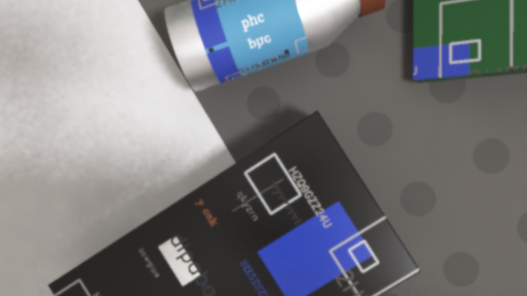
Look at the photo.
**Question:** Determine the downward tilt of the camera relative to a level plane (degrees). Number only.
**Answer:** 84

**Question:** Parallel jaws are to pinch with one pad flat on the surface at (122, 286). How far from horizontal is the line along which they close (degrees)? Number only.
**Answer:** 90

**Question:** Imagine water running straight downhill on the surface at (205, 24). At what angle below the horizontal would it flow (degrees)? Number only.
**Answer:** 3

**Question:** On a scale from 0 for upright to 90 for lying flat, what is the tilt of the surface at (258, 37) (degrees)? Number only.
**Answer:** 57

